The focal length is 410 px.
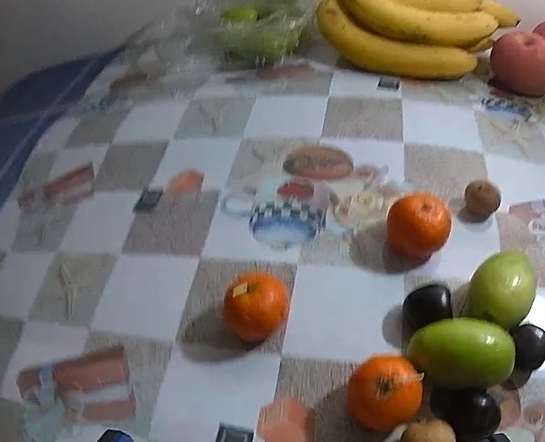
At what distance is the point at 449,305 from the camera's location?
199 millimetres

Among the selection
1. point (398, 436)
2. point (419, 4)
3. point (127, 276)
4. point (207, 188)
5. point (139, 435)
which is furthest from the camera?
point (419, 4)

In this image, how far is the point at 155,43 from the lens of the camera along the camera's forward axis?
429 millimetres

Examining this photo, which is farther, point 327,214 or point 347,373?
point 327,214

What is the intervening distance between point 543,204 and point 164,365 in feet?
0.95

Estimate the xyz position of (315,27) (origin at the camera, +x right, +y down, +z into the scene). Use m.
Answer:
(0.042, -0.217, 0.411)

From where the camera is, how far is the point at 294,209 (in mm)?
283

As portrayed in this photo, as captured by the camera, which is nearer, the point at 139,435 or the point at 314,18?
the point at 139,435

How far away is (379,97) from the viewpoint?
0.35 metres

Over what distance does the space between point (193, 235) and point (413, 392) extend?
18.1cm

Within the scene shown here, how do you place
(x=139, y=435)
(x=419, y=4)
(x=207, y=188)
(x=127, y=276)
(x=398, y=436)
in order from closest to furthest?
(x=398, y=436), (x=139, y=435), (x=127, y=276), (x=207, y=188), (x=419, y=4)

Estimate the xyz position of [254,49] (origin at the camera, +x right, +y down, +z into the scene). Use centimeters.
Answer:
(-2.1, -18.7, 41.2)

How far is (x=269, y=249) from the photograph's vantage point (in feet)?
0.87

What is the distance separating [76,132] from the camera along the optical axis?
1.317ft

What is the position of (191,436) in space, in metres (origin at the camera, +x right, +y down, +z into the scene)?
(-0.046, 0.113, 0.191)

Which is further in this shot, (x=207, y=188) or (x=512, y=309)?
(x=207, y=188)

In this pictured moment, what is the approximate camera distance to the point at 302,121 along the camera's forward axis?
13.58 inches

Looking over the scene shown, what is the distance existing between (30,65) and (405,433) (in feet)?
2.52

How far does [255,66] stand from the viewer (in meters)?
0.43

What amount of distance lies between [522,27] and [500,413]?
447 mm

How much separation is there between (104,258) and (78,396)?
10.6 cm

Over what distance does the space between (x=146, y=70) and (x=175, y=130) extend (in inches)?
6.85

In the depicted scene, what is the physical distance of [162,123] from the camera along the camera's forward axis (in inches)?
14.88
